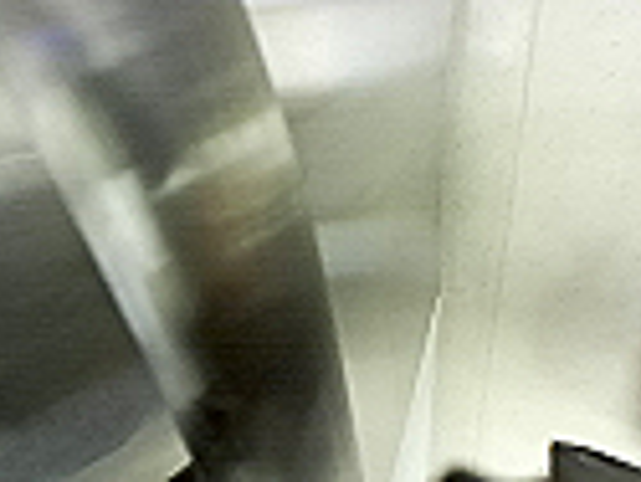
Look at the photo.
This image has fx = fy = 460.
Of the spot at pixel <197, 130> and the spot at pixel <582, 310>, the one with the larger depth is the spot at pixel <582, 310>.
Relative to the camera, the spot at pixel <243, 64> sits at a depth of 3.2 inches.
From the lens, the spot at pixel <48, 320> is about 4.5 inches away.
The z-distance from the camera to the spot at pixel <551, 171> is 29.7 inches.
